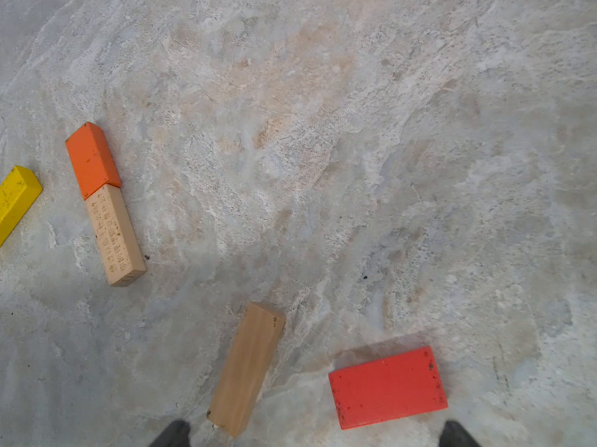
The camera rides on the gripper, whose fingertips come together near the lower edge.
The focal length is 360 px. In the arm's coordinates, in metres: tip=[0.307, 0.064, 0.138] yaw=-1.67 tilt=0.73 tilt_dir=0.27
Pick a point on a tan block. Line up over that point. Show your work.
Tan block: pixel (123, 259)
Going straight down, the gripper lands at: (382, 378)
Offset right in the image ≈ -0.193 m
Offset up in the image ≈ 0.071 m
Image right, in the arm's axes = (cos(yaw), sin(yaw)) = (cos(-1.67), sin(-1.67)) = (-0.099, -0.995)
Image up, in the arm's axes = (-sin(yaw), cos(yaw)) = (0.995, -0.099)
Move = offset right × image right + offset up × image up = -0.193 × (-0.099, -0.995) + 0.071 × (0.995, -0.099) = (0.090, 0.185) m
Goal = tip + move = (0.307, 0.064) + (0.090, 0.185) = (0.397, 0.249) m
Distance to move = √(0.090² + 0.185²) = 0.206 m
Lined up to begin with (within 0.02 m)? 0.206 ≥ 0.02, so no
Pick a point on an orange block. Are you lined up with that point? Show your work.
Orange block: pixel (94, 168)
Going straight down, the gripper lands at: (382, 378)
Offset right in the image ≈ -0.230 m
Offset up in the image ≈ 0.143 m
Image right, in the arm's axes = (cos(yaw), sin(yaw)) = (cos(-1.67), sin(-1.67)) = (-0.099, -0.995)
Image up, in the arm's axes = (-sin(yaw), cos(yaw)) = (0.995, -0.099)
Move = offset right × image right + offset up × image up = -0.230 × (-0.099, -0.995) + 0.143 × (0.995, -0.099) = (0.165, 0.215) m
Goal = tip + move = (0.307, 0.064) + (0.165, 0.215) = (0.472, 0.279) m
Distance to move = √(0.165² + 0.215²) = 0.271 m
Lined up (within 0.02 m)? 0.271 ≥ 0.02, so no
